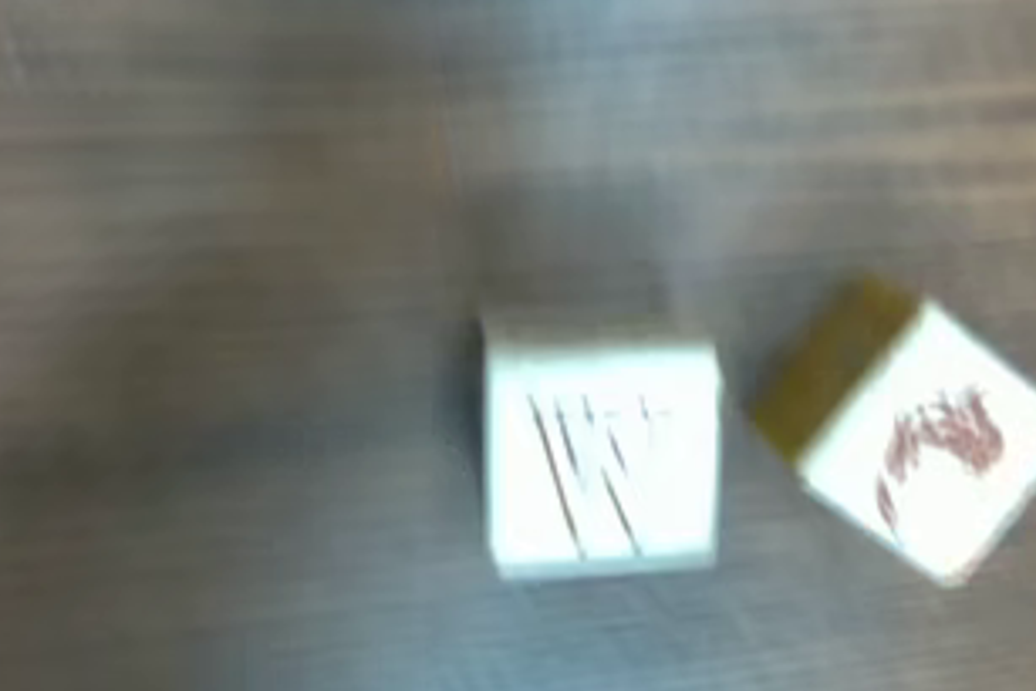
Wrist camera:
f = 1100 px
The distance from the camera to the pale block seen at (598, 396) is 14.1 cm.
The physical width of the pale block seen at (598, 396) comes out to 3.0 cm.
